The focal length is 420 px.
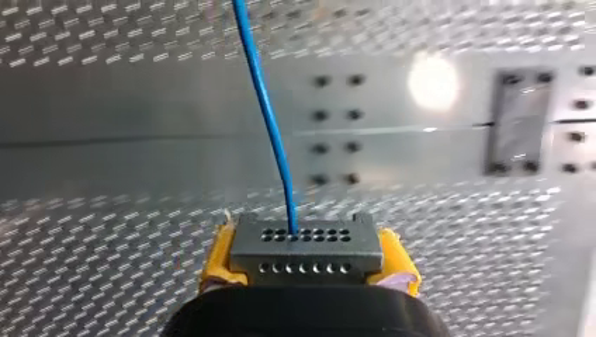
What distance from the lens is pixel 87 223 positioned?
400 millimetres

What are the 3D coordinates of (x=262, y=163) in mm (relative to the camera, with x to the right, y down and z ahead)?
(-35, -16, 393)

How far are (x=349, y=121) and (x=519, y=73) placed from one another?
6.14 inches

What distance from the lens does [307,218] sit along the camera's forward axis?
40.7 centimetres

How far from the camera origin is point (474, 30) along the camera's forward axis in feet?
1.215

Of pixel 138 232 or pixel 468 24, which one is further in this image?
pixel 138 232

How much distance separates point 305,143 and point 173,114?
0.121m

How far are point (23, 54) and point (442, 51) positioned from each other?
35.9cm

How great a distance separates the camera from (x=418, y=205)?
1.352 feet

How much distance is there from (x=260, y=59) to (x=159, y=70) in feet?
0.288

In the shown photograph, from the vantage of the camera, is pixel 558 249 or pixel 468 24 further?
pixel 558 249

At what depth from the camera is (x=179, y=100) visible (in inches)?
14.73

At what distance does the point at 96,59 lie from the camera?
1.187 ft

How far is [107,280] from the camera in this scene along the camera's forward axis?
0.416 meters

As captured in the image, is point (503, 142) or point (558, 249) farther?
point (558, 249)

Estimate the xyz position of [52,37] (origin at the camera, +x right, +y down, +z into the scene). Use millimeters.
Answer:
(-207, -120, 355)

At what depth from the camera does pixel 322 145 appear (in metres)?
0.391

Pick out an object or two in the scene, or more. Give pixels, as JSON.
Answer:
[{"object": "grey connector", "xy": [305, 236]}, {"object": "blue cable", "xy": [271, 118]}]
